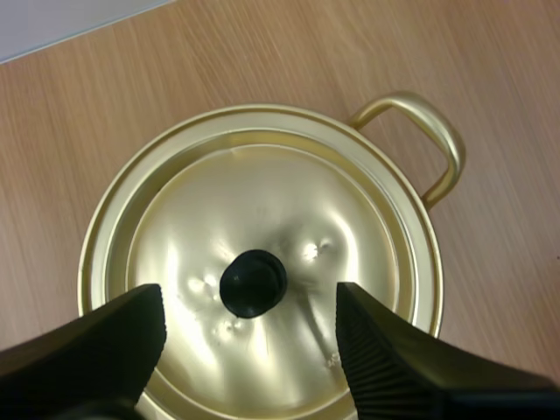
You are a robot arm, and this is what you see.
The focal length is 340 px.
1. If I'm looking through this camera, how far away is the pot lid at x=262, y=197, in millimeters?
170 millimeters.
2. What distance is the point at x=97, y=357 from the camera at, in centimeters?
8.4 centimeters.
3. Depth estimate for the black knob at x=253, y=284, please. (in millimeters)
139 millimeters.
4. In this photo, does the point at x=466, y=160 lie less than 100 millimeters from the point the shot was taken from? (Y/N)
N.
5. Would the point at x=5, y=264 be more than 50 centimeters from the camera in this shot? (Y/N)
N.
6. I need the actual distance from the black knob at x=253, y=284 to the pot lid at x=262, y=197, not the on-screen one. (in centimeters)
4.8 centimeters.
